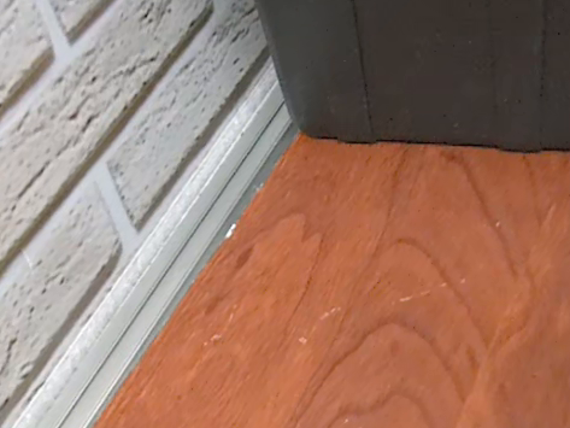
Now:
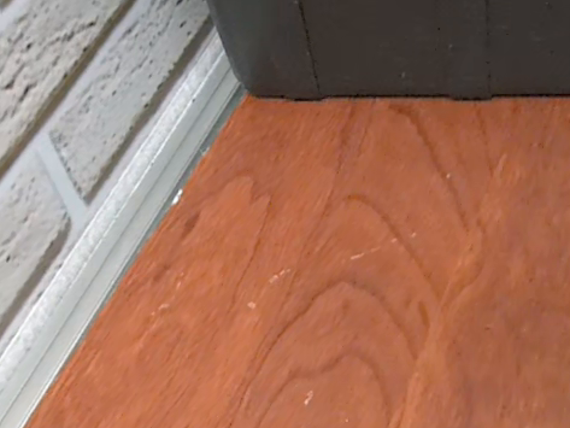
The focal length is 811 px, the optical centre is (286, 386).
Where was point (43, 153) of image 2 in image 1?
[101, 181]
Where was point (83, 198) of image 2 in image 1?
[135, 225]
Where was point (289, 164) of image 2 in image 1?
[341, 204]
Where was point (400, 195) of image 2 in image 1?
[450, 241]
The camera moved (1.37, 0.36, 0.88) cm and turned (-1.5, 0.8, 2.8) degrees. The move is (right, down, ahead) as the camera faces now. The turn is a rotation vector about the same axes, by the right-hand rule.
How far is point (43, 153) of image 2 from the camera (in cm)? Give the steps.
Match in image 1: (101, 181)
Lens distortion: small, but non-square pixels can throw off triangulation
Depth by eye ≈ 36.5 cm
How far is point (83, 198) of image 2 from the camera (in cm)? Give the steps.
Match in image 1: (135, 225)
Lens distortion: small, but non-square pixels can throw off triangulation
Depth by eye ≈ 39.5 cm
